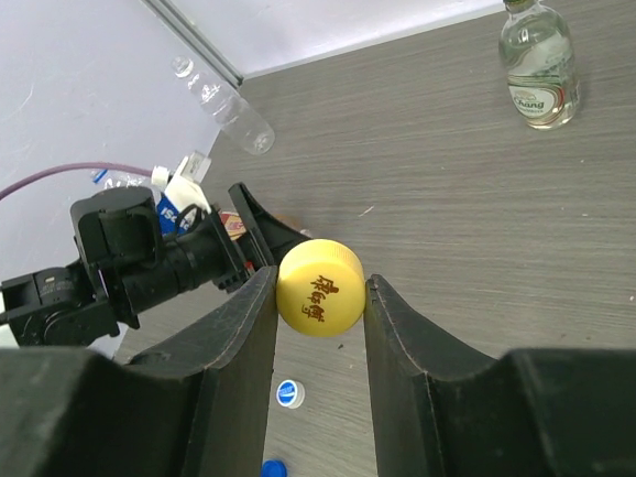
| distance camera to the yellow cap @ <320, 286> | 13.2 cm |
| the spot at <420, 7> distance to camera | 68.5 cm |
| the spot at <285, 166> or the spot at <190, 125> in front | The spot at <285, 166> |
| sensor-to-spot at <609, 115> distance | 44.1 cm |
